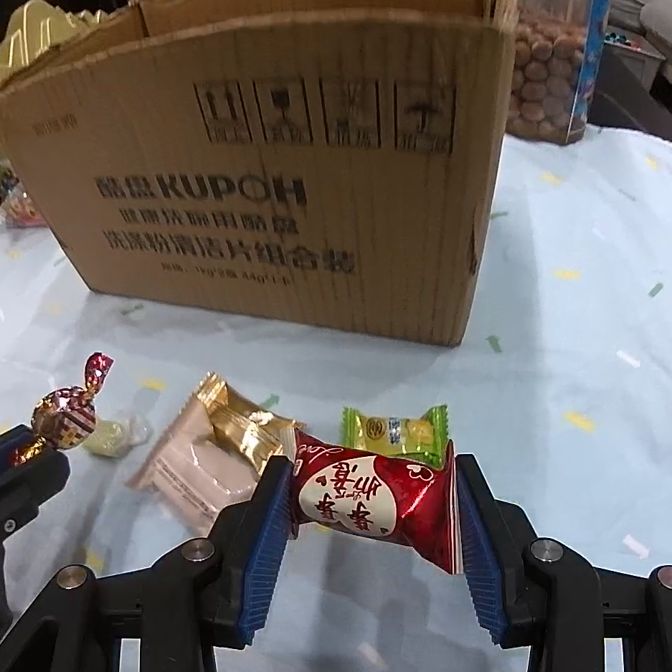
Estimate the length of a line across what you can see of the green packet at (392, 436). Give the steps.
True span ≈ 4.5 cm
Opposite edges: (341, 436), (448, 436)
Span in pixels = 448 - 341 = 107 px
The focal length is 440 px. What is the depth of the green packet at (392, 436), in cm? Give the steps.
Distance = focal length * true span / span in pixels = 440 * 4.5 / 107 = 18.5 cm
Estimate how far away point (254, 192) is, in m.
0.15
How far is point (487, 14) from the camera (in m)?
0.17
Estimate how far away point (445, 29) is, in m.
0.09
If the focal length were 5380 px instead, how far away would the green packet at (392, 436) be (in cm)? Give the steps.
Distance = focal length * true span / span in pixels = 5380 * 4.5 / 107 = 226.3 cm
